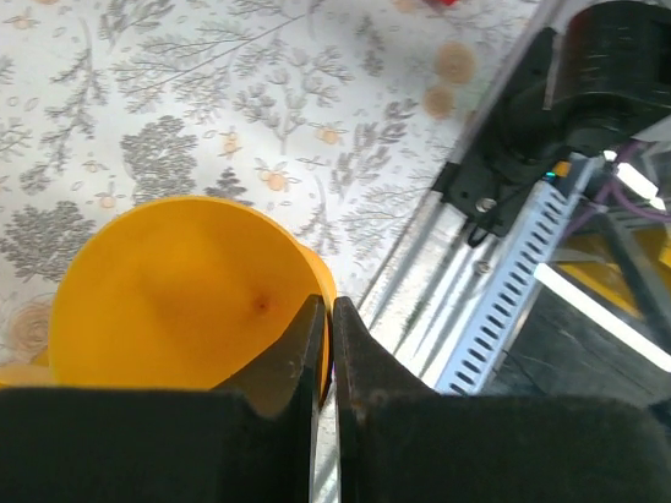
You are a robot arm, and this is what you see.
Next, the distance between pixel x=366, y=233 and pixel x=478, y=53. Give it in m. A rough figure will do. 0.20 metres
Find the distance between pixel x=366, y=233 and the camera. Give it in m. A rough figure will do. About 0.39 metres.
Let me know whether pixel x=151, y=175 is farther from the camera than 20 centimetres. yes
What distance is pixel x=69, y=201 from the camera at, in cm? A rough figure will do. 33 centimetres.
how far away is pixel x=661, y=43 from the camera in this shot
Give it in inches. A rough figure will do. It's 12 inches away.
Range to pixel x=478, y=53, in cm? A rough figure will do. Looks like 43 centimetres.
